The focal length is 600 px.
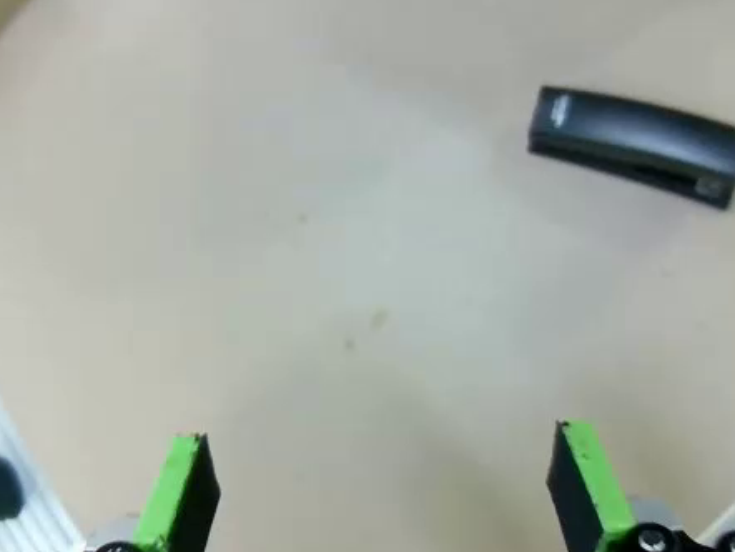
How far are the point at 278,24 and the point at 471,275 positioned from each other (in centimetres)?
21.2

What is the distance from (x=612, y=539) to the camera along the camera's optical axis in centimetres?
9.3

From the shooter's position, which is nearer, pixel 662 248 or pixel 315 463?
pixel 662 248

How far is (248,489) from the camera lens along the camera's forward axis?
0.36m

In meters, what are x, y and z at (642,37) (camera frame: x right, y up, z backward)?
(0.163, 0.141, -0.316)

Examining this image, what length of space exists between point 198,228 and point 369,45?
0.532ft

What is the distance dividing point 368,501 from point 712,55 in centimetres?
33.5

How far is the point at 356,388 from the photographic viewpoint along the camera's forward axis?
0.35 meters

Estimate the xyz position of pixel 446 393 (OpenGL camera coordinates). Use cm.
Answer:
(4.5, -6.6, -33.5)

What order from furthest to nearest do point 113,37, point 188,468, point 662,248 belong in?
point 113,37 > point 662,248 > point 188,468

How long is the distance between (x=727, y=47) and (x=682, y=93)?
0.05 metres

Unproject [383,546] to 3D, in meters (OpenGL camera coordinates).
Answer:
(0.010, -0.161, -0.337)

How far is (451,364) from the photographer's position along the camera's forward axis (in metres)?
0.34

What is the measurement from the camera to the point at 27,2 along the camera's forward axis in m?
0.47

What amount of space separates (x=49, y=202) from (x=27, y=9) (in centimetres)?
20.5

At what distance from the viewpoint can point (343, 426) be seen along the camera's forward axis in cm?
35.0

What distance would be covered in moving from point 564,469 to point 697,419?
0.22 meters

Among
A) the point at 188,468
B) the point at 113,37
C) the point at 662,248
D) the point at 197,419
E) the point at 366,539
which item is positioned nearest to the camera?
the point at 188,468

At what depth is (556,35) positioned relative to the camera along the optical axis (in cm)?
33.1

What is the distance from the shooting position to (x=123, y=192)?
409 millimetres

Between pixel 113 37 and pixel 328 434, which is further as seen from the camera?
pixel 113 37

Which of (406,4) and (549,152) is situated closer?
(549,152)

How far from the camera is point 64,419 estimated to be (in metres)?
0.41
